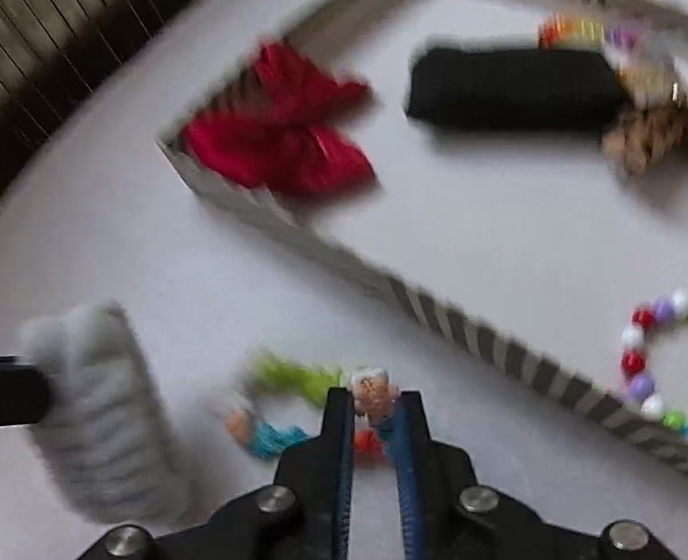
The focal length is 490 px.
Identify the one closer to the camera: the spot at pixel column 373, row 405 or the spot at pixel column 337, row 527.
[a] the spot at pixel column 373, row 405
[b] the spot at pixel column 337, row 527
Answer:
[b] the spot at pixel column 337, row 527
Identify the one closer to the camera: the spot at pixel column 30, row 274 or the spot at pixel column 586, row 506.
[a] the spot at pixel column 586, row 506
[b] the spot at pixel column 30, row 274
Answer:
[a] the spot at pixel column 586, row 506
Identify the one closer to the camera: the spot at pixel column 231, row 404 or the spot at pixel column 345, row 0.
[a] the spot at pixel column 231, row 404
[b] the spot at pixel column 345, row 0
Answer:
[a] the spot at pixel column 231, row 404
Judging from the image, how far is the spot at pixel column 373, row 405 from the spot at pixel column 337, row 527?
[a] 6 centimetres
[b] 31 centimetres
[c] 18 centimetres
[d] 10 centimetres
Answer:
[a] 6 centimetres
